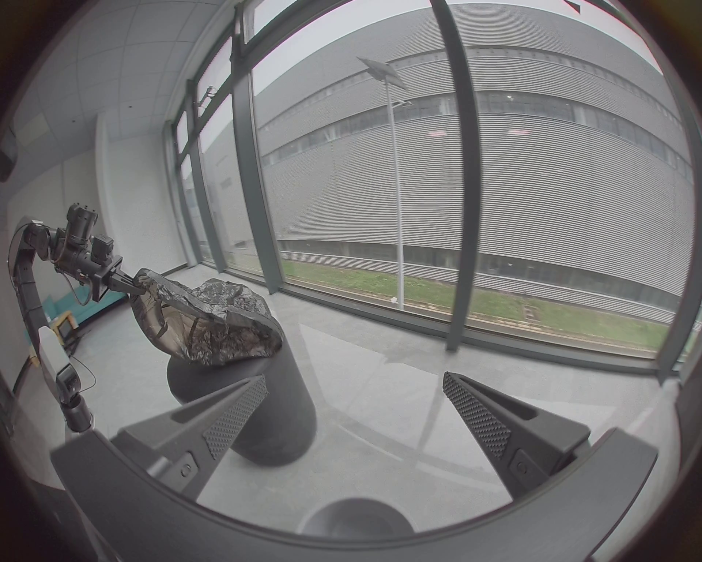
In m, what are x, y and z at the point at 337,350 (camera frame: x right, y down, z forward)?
(-0.064, 0.347, 0.919)

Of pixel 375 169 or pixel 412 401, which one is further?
pixel 375 169

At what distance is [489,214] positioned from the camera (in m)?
0.610

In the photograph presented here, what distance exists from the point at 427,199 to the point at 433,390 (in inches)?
30.57

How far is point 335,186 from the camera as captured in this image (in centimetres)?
95.1

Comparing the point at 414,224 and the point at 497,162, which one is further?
the point at 414,224

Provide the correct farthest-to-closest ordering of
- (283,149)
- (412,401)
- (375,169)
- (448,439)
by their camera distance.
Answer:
(283,149) > (375,169) > (412,401) > (448,439)

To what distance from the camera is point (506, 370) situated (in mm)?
634

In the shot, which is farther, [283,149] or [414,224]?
[283,149]

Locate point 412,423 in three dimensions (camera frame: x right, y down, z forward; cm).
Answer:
(21.7, 49.4, 54.4)

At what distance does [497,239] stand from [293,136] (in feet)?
4.004

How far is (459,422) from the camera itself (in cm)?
50.7

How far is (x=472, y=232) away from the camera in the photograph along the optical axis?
2.008ft

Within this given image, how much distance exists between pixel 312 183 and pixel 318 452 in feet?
4.149

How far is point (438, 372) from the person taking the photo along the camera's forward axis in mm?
719

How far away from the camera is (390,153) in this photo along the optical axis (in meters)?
0.723

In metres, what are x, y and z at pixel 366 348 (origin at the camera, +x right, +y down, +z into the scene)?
(0.083, 0.336, 0.908)

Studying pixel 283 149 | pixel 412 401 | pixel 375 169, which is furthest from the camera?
pixel 283 149

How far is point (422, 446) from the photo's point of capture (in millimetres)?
463

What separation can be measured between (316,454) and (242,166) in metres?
1.761

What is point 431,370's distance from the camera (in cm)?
73.4

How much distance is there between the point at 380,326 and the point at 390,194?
0.697m

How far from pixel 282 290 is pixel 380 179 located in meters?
1.163
